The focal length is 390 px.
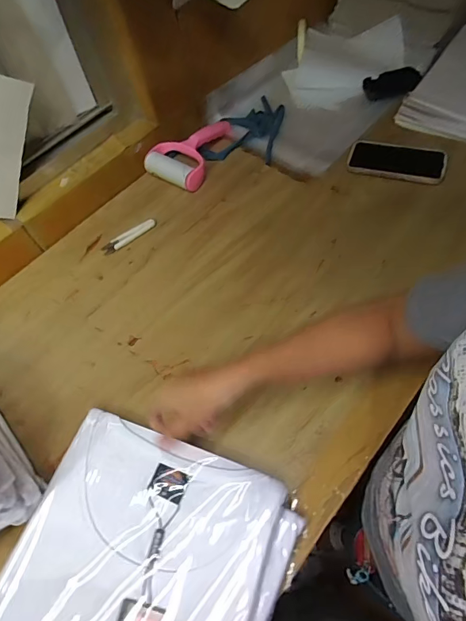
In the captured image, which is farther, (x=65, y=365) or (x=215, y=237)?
(x=215, y=237)

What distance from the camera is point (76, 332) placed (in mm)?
593

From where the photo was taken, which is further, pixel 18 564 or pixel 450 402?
pixel 18 564

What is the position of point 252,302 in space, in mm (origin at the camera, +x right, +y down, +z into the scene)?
(29, -13, 587)

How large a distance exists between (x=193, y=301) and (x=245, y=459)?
0.24 m

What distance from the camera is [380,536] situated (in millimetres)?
444

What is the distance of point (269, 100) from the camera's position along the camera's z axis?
2.694ft

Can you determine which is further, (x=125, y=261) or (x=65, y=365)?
(x=125, y=261)

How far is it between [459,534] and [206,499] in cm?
25.1

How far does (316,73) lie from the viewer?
2.701 ft

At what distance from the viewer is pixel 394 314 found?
0.42 m

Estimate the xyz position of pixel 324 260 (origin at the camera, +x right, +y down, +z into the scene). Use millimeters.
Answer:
(141, -77, 599)

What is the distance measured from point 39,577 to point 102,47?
0.74 meters

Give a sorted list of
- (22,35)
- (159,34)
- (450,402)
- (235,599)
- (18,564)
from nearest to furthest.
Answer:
(450,402) → (235,599) → (18,564) → (22,35) → (159,34)

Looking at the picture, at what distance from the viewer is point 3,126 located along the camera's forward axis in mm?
548

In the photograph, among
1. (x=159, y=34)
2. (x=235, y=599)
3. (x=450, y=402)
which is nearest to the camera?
(x=450, y=402)

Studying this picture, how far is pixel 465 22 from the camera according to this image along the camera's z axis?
2.658 ft

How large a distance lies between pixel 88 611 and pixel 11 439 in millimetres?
230

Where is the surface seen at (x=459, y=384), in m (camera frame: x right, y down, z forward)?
(0.163, 0.053, 0.278)

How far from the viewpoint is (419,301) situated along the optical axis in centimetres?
35.5

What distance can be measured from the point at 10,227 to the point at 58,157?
153 mm

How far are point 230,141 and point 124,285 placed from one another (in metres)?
0.36

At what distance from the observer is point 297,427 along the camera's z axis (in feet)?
1.59
